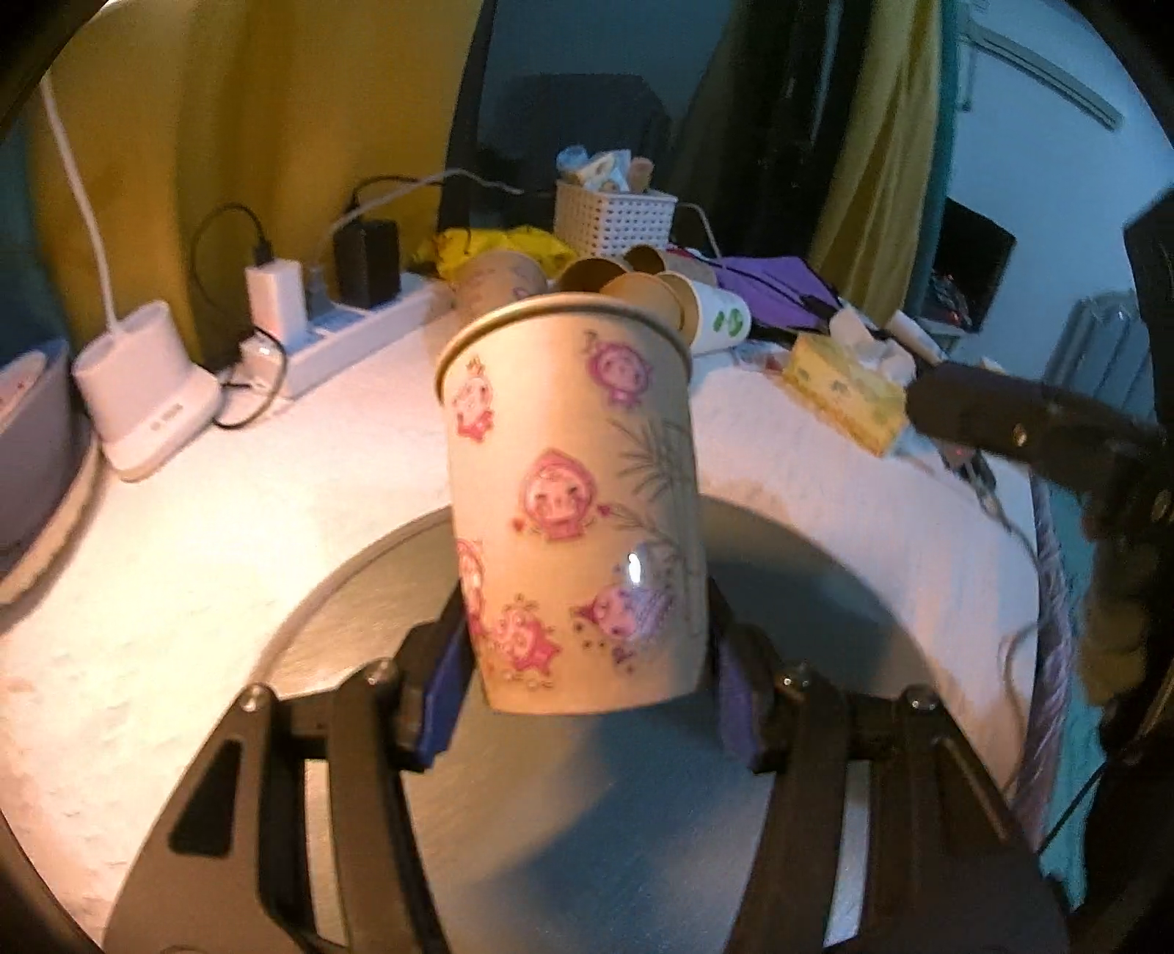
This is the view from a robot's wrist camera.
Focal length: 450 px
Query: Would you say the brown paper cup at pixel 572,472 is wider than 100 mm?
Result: no
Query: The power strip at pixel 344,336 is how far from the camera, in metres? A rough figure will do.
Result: Somewhere near 0.28 m.
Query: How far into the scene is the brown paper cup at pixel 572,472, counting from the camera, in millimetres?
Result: Depth: 84 mm.
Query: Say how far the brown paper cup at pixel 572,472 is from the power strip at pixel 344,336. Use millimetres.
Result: roughly 281 mm
